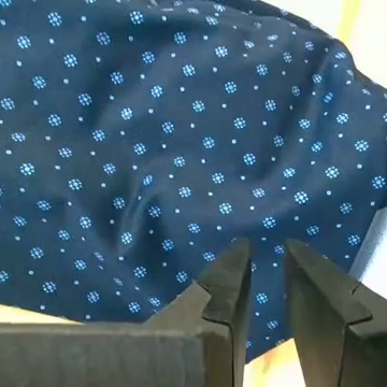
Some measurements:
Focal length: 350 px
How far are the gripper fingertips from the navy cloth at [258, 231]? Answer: 34 mm
